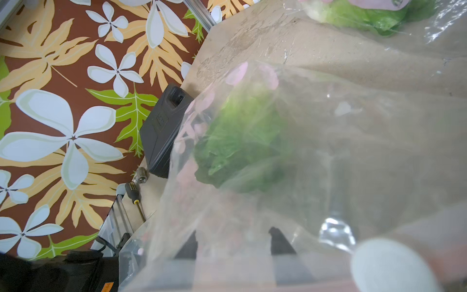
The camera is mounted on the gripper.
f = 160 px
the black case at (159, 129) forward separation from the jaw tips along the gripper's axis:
32.7 cm
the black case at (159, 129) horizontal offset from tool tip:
left 19.0 cm
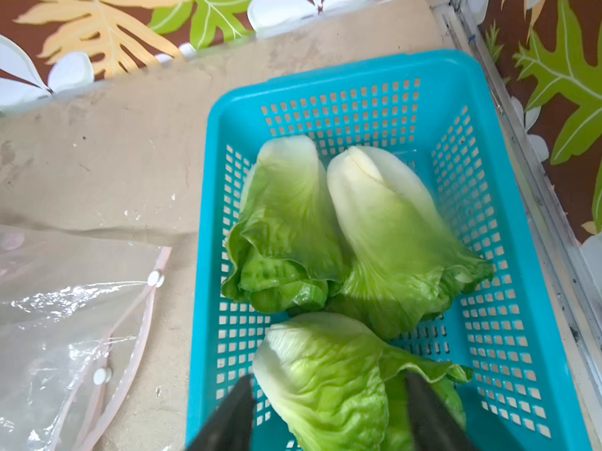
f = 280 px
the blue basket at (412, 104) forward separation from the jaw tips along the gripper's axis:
26.4 cm
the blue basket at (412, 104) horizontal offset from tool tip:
right 8.7 cm
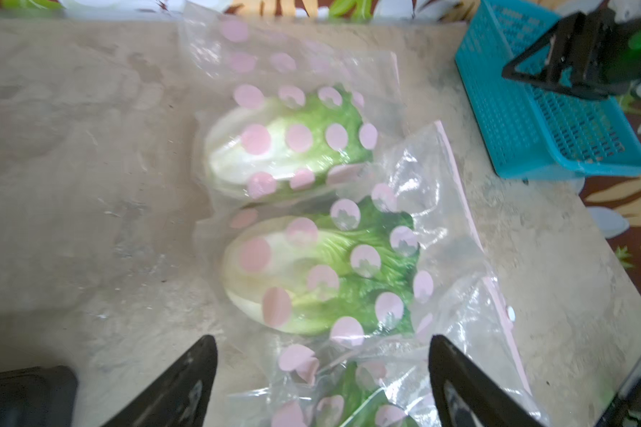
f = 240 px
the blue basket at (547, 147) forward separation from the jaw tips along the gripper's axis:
28.0 cm
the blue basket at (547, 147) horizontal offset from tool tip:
right 31.2 cm
